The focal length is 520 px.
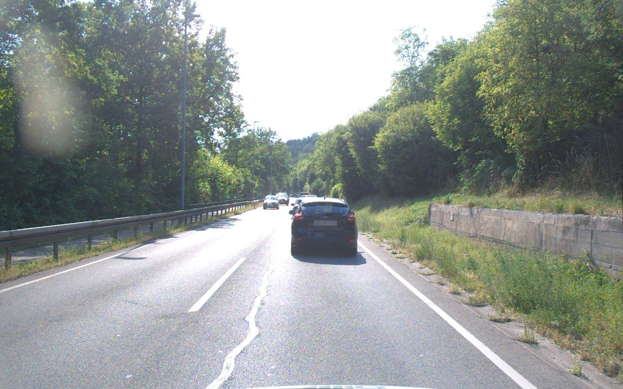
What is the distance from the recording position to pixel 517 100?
16.2 m

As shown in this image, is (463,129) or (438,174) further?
(438,174)

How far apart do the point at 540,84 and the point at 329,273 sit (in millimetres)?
8561

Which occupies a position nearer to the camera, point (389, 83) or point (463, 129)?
point (463, 129)

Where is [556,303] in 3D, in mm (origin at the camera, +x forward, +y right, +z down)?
(6938, 3180, 1417)

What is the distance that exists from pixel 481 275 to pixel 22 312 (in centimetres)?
700

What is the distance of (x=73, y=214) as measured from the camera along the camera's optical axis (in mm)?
21117

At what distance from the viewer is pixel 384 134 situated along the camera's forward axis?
113ft

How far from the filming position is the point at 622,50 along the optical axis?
29.5 feet

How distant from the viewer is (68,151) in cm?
1977

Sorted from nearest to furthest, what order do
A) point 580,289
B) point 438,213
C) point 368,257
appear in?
1. point 580,289
2. point 368,257
3. point 438,213

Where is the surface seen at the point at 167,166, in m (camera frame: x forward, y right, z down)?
(36.49, -10.40, -1.66)

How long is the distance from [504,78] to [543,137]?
2.28 meters

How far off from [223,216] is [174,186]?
7.16 m

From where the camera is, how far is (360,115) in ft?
167

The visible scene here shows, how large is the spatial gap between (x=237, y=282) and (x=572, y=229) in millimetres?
6068

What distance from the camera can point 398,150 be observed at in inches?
1318

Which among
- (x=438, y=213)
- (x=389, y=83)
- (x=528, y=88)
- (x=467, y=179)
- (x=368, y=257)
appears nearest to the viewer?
(x=368, y=257)

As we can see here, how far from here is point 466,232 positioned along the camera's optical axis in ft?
51.0

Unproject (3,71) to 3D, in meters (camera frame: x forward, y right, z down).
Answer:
(17.47, -10.45, -3.83)

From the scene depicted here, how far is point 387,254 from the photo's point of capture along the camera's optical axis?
46.1ft

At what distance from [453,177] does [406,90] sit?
17608 mm

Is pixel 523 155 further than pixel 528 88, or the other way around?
pixel 523 155
